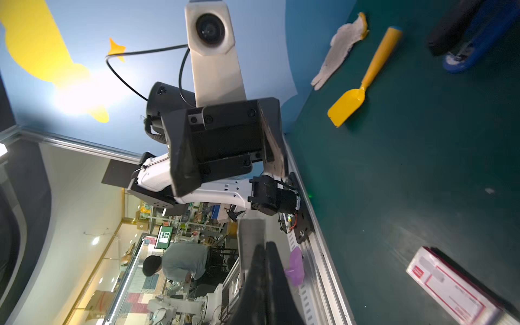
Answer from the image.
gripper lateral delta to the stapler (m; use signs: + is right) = 0.258
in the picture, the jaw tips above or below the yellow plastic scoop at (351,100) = below
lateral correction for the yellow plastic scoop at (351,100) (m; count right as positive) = 0.206
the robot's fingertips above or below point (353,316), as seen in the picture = above
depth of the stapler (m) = 0.215
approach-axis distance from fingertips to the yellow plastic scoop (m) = 0.349
